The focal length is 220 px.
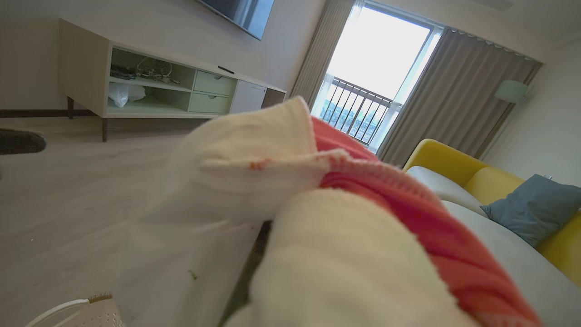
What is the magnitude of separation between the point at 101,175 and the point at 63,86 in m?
0.617

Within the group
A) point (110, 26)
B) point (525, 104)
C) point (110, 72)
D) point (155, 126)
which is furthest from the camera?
point (525, 104)

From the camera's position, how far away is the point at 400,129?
3.234m

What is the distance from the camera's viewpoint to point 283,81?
3.158m

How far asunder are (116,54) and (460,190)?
2.463 m

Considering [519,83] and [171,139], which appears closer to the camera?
[171,139]

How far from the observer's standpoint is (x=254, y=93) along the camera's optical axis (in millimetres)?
2071

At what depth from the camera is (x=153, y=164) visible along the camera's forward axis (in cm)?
113.2

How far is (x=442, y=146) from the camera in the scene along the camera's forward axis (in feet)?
7.784

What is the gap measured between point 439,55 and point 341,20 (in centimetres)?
139.4

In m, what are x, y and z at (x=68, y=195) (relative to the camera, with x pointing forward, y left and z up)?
(0.769, 0.772, -0.111)

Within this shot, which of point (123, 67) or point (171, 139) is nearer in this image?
point (123, 67)

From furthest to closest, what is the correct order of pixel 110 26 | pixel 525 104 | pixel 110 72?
pixel 525 104
pixel 110 26
pixel 110 72

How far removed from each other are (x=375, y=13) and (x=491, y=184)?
2.746 meters

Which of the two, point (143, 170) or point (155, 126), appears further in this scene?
point (155, 126)

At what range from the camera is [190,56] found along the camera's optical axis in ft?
5.639

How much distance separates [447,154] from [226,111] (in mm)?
2265

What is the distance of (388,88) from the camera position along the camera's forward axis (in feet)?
10.989

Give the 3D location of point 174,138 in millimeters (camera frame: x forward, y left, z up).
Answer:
(1478, 751, 161)

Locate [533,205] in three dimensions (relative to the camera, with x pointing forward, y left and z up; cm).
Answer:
(119.2, -135.3, -23.2)

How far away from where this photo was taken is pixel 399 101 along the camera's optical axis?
328.3 cm

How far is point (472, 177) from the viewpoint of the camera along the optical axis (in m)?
2.242

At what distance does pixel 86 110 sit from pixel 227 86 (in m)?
0.890
